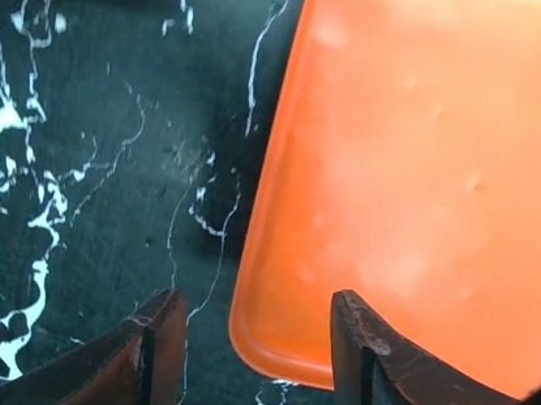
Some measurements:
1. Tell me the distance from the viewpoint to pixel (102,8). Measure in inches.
7.5 inches
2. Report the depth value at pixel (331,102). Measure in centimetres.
19.5 centimetres
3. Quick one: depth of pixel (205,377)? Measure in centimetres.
23.0 centimetres
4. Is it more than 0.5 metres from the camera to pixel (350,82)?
No
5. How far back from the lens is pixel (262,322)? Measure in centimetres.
21.9 centimetres
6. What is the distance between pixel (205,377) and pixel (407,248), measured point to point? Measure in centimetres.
9.8 centimetres
